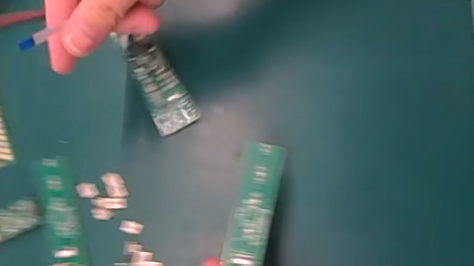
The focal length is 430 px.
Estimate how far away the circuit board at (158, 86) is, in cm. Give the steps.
Edges: (132, 35), (180, 131)
Real size: about 6.8 cm
Apparent size = sqrt((180 - 132)^2 + (131 - 35)^2) = 107 px
Depth = focal length * real size / apparent size = 430 * 6.8 / 107 = 27.3 cm
